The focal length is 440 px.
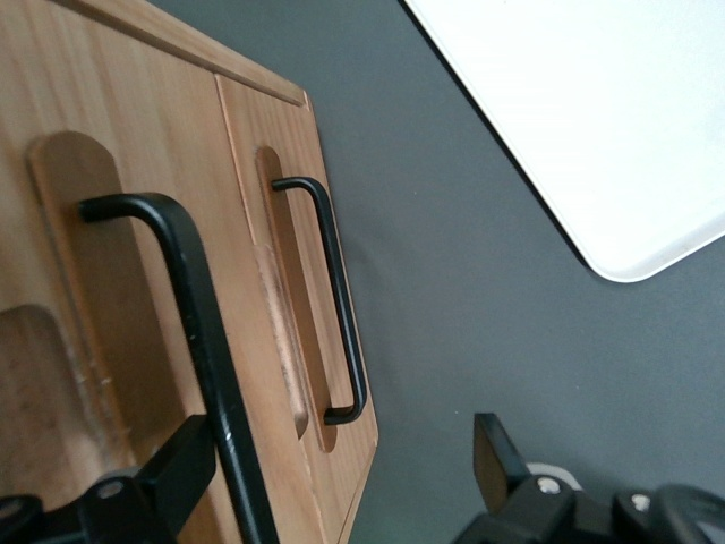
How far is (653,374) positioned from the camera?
0.382m

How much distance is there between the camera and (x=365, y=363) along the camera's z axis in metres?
0.439

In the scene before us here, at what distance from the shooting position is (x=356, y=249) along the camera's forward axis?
0.412m

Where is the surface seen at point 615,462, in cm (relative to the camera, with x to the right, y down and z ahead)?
(23.3, 17.9, 40.6)

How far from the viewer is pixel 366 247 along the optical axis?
0.410m

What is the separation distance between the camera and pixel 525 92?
349mm

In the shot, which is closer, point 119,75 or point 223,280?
point 119,75

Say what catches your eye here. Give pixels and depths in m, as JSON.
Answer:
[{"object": "bottom drawer", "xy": [299, 282], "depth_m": 0.290}]

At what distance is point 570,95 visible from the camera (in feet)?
1.127

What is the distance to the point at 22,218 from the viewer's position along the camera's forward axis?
0.380 feet

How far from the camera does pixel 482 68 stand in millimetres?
351

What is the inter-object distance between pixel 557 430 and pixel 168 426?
1.216ft

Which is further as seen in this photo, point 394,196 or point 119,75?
point 394,196

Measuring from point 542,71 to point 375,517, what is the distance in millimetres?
469

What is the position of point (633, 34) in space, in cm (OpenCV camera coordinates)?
(20.1, -18.0, 32.6)

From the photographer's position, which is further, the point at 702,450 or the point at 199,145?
the point at 702,450

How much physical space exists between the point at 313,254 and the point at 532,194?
0.193 meters
